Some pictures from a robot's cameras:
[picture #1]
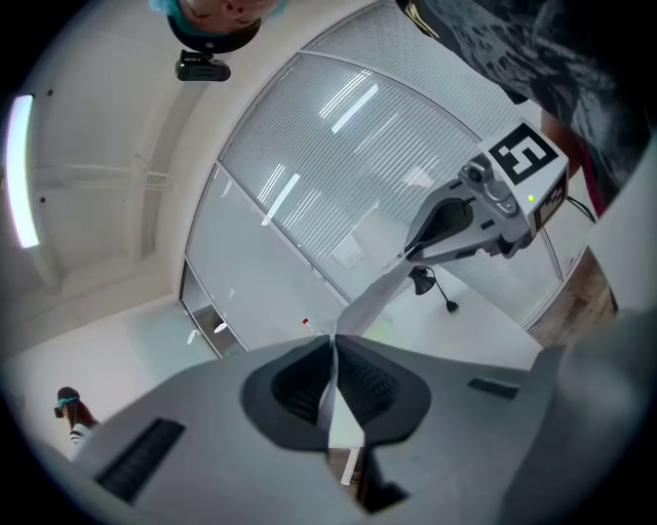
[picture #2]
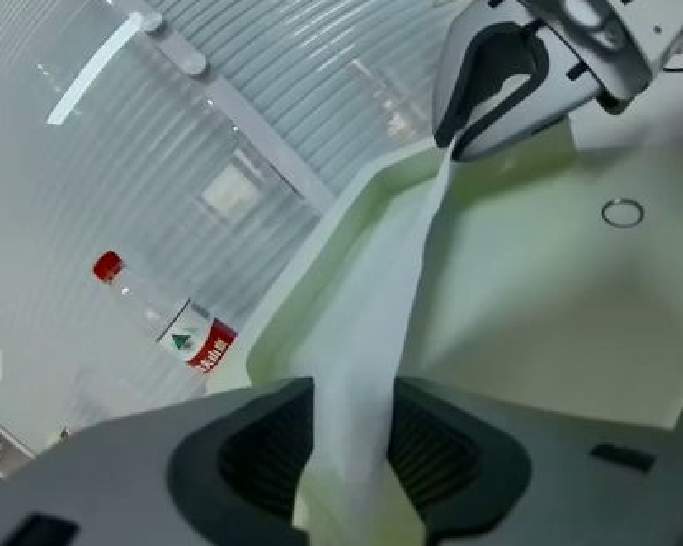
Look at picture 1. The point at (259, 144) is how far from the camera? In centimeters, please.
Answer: 77.6
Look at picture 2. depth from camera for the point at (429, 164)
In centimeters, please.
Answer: 23.4
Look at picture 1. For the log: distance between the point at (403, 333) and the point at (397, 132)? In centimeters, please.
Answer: 82.6
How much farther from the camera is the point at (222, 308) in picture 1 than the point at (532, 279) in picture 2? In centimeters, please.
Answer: 106.9
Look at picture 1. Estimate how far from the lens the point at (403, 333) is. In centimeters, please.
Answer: 41.6
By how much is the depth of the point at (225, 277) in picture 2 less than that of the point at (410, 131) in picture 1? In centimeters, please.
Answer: 18.4
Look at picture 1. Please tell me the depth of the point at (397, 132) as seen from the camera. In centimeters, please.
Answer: 55.7
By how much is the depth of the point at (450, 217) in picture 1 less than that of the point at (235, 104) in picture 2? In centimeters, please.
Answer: 9.4
